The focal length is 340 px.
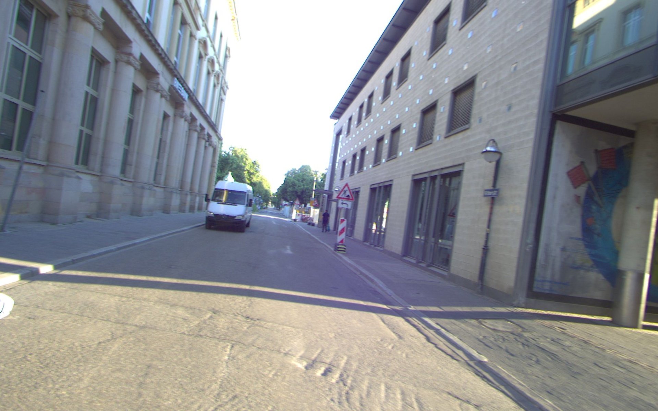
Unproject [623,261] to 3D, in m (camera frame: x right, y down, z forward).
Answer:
(6.27, 0.97, 7.25)

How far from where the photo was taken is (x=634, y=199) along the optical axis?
717cm

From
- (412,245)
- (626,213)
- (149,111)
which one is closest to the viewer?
(626,213)

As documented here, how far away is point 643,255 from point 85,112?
52.6 feet

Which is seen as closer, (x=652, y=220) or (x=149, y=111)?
(x=652, y=220)

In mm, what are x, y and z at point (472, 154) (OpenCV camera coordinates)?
(4086, -1666, 9744)

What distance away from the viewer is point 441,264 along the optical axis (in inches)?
482

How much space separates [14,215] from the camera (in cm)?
827

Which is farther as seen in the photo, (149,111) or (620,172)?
(149,111)

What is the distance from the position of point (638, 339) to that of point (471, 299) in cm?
288

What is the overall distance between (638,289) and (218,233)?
46.9 feet

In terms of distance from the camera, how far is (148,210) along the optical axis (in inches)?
633

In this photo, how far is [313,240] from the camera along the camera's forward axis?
2035cm

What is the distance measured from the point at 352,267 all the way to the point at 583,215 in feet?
21.2

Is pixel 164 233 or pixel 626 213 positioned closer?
pixel 626 213

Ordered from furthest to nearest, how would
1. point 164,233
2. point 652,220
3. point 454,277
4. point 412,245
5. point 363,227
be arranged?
point 363,227, point 412,245, point 164,233, point 454,277, point 652,220

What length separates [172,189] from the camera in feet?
65.2

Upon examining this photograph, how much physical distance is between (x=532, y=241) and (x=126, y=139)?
15831mm

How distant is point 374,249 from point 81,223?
40.1ft

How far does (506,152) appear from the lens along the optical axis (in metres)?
8.37

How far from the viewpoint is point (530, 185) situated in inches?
292

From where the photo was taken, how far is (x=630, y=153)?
7795mm

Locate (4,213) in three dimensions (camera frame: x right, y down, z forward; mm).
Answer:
(-7654, -36, 7953)
